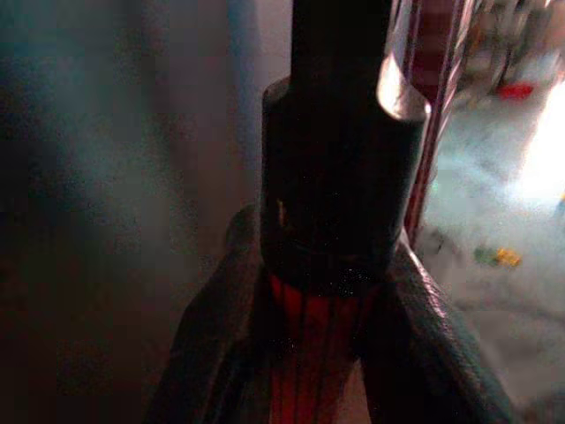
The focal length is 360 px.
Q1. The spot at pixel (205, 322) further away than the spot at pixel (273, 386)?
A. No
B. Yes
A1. A

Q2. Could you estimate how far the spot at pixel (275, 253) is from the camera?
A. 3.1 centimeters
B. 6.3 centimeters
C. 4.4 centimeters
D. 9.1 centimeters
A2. B

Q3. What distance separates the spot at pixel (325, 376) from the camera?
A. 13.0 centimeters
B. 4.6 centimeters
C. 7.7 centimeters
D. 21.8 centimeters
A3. C

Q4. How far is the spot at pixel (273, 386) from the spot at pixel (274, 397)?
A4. 0.9 centimeters.

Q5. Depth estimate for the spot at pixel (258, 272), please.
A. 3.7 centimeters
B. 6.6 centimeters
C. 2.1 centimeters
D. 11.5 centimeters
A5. B

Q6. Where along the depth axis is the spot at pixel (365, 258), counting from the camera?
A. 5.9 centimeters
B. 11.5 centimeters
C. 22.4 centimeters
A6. A

